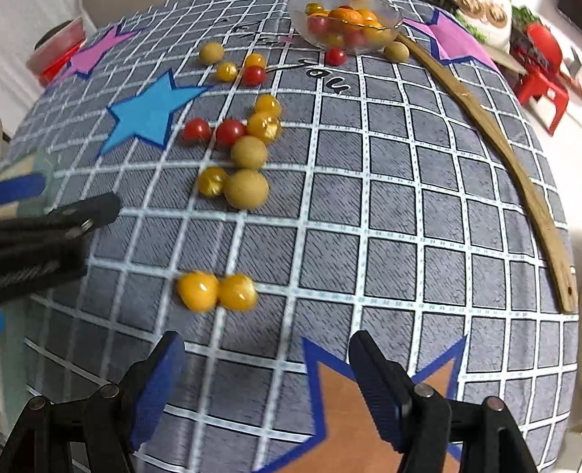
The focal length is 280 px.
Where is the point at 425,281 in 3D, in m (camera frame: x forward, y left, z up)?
(0.157, -0.085, -0.026)

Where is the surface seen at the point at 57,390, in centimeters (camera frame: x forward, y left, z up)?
(13.0, 18.2, -11.7)

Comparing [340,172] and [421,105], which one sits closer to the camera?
[340,172]

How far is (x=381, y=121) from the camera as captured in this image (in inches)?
8.15

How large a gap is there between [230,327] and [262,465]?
8.8cm

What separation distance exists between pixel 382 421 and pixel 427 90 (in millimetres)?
280

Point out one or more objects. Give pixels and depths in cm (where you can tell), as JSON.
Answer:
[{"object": "wooden strip", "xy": [496, 138]}, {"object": "orange star", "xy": [344, 446], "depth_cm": 12.2}]

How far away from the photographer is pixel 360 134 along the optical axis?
200 millimetres

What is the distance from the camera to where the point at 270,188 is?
18.4 centimetres

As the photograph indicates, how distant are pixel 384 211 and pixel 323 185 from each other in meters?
0.04

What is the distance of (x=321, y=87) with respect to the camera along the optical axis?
22.4 cm

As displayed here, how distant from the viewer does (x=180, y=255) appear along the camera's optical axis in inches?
6.62

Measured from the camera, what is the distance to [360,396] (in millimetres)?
133

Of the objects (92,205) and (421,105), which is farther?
(421,105)

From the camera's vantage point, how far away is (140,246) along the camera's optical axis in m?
0.17

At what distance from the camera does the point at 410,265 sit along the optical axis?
161 mm

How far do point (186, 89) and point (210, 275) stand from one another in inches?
7.99

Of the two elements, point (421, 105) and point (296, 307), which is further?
point (421, 105)
